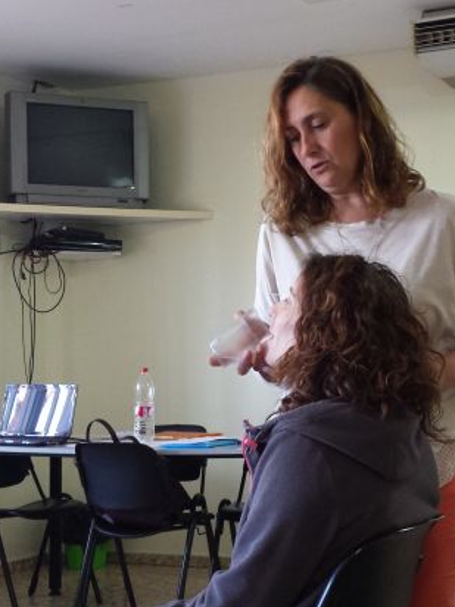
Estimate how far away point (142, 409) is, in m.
4.270
